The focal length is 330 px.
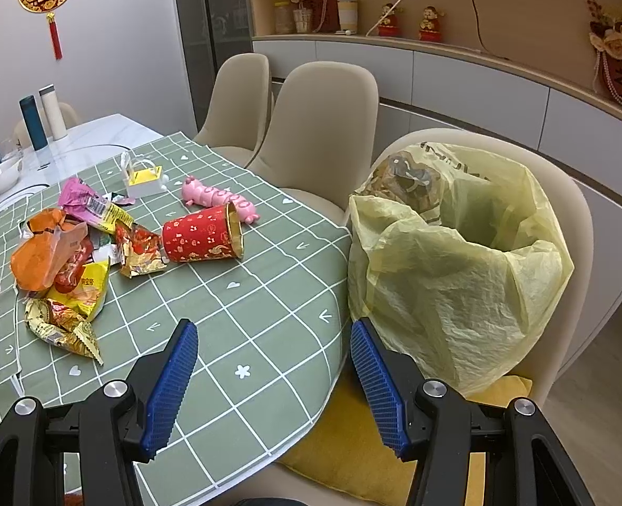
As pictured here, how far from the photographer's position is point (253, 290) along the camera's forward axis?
343 millimetres

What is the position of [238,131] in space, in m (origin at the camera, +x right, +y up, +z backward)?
(-0.324, 0.556, -1.391)

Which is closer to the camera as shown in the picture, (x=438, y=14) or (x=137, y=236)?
(x=137, y=236)

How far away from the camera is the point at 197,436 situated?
22.1 centimetres

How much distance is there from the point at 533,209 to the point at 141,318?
0.452m

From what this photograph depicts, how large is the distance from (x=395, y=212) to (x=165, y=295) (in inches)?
10.16

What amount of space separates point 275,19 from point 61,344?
1.541 meters

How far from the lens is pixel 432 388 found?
78 millimetres

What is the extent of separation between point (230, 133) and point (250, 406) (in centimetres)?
140.5

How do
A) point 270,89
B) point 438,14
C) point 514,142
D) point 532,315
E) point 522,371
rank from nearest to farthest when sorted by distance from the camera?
point 532,315
point 522,371
point 514,142
point 438,14
point 270,89

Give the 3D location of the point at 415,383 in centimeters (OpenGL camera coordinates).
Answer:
(3.0, -3.7, -8.4)

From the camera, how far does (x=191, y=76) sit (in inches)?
72.94

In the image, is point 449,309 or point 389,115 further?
point 389,115

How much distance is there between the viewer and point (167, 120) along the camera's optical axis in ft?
6.502

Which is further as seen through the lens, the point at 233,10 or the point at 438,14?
the point at 233,10

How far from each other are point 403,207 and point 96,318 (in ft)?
1.144

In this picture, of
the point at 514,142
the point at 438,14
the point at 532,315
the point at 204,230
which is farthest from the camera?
the point at 438,14

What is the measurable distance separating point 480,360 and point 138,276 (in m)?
0.382

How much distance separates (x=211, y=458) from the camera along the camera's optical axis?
0.208 metres

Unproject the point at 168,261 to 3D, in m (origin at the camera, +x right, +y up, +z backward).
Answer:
(-0.178, -0.012, -0.380)

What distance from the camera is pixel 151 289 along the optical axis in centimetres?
34.2

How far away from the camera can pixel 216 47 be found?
149.9 cm

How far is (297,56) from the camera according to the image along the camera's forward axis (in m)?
1.137
